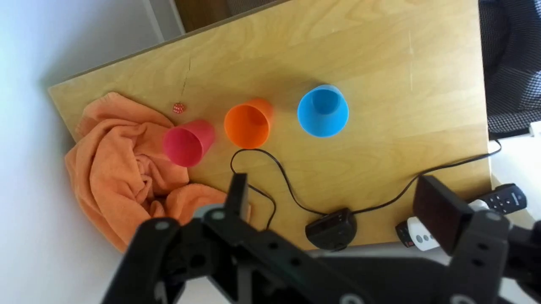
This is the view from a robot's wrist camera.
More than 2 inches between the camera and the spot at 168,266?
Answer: yes
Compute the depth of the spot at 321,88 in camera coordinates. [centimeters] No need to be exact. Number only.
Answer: 46
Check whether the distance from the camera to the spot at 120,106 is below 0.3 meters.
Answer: no
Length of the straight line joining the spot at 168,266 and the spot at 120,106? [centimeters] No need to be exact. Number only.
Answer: 60
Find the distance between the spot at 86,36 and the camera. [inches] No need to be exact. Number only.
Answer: 34
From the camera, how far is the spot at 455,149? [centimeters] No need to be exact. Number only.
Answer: 53
